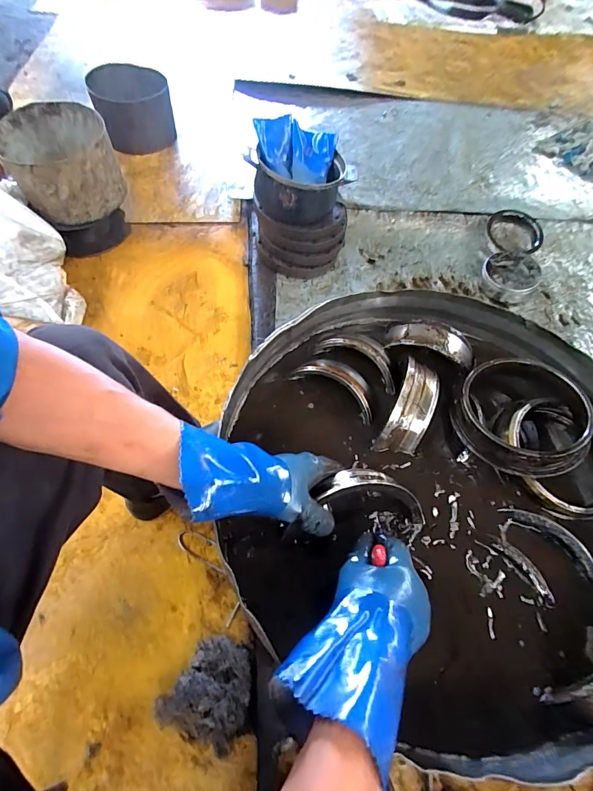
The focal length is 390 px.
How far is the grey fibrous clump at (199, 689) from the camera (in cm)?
65.6
